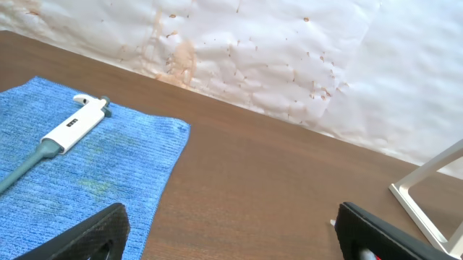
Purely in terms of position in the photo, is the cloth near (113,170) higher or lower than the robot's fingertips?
The cloth near (113,170) is higher in the photo.

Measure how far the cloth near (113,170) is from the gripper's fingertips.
About 0.260m from the cloth.

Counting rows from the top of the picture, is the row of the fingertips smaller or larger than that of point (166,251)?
The row number is smaller for the fingertips.

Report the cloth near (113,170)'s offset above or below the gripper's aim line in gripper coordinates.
Move 0.109m down.

